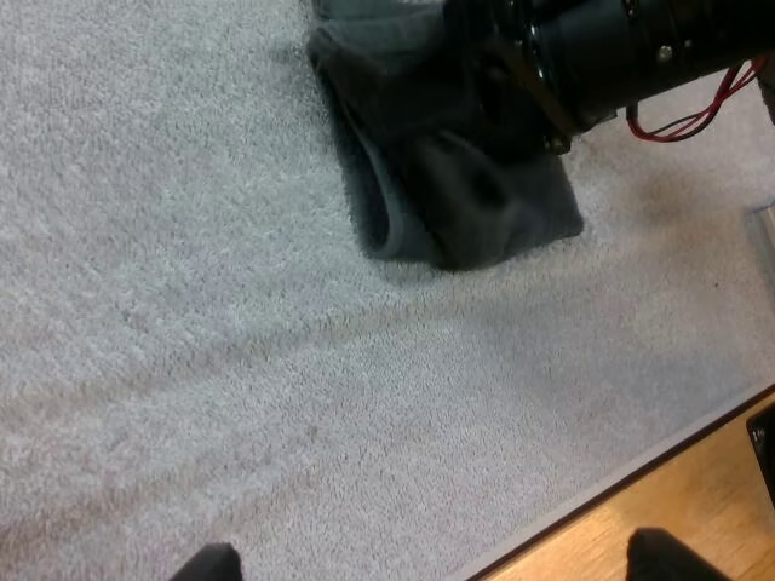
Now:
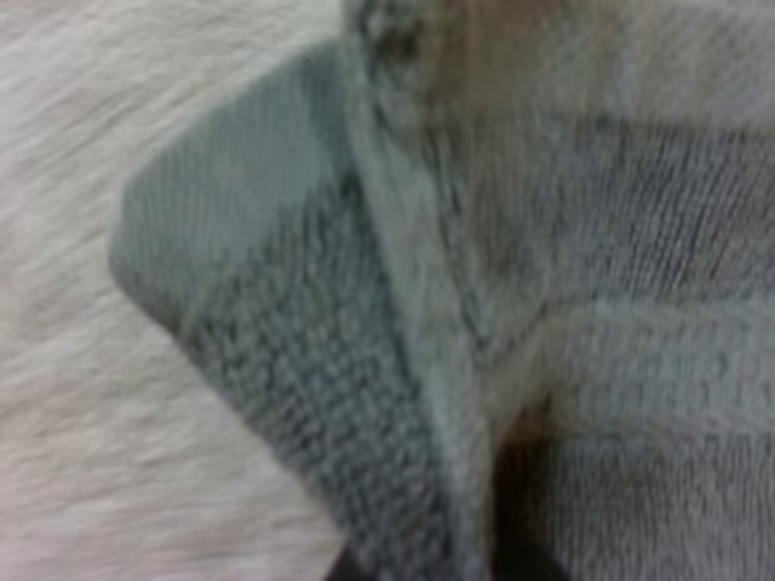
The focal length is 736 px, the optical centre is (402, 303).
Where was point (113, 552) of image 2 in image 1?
out of view
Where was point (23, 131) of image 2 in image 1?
out of view
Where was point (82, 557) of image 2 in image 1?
out of view
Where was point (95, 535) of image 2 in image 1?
out of view
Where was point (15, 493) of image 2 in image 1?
out of view
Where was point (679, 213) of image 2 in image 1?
out of view
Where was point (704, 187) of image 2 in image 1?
out of view
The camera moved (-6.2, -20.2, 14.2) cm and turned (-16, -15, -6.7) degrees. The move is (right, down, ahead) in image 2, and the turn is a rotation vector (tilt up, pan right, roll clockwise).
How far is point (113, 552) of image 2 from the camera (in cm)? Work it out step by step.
Same point in image 1: out of view, so can't triangulate
Estimated depth: about 13.6 cm
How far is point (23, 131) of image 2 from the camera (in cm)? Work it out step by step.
Same point in image 1: out of view, so can't triangulate
Estimated depth: about 12.8 cm
